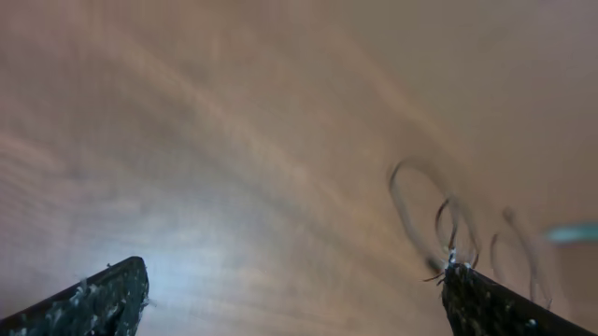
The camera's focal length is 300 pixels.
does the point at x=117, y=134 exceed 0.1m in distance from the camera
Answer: Yes
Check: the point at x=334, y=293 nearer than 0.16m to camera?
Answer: No
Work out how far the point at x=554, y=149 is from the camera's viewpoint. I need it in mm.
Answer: Approx. 731mm
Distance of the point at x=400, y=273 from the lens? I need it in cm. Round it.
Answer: Approx. 47cm
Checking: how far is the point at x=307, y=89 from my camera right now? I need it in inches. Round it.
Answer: Approx. 20in
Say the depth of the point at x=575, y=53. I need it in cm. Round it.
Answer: Approx. 57cm
